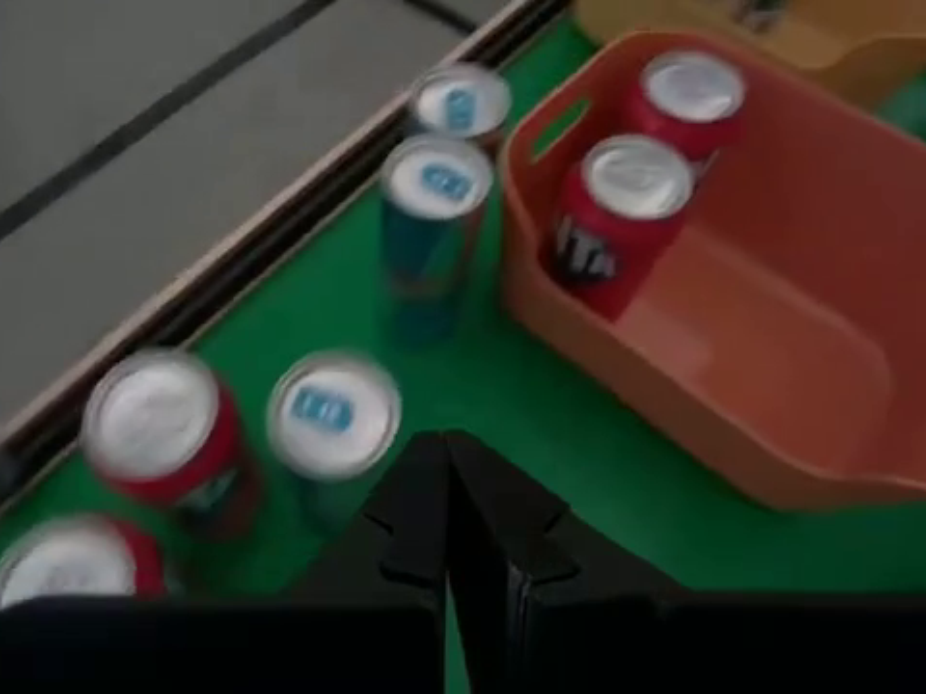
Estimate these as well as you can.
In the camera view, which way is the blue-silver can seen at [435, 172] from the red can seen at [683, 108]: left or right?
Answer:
left
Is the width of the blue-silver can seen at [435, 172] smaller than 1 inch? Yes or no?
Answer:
no
